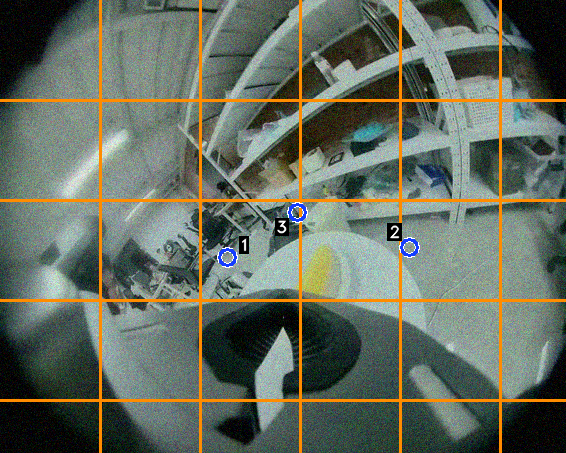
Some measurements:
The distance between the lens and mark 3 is 1.5 metres.
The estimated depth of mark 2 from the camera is 0.7 metres.
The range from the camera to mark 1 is 2.6 metres.
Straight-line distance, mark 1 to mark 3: 1.9 metres.
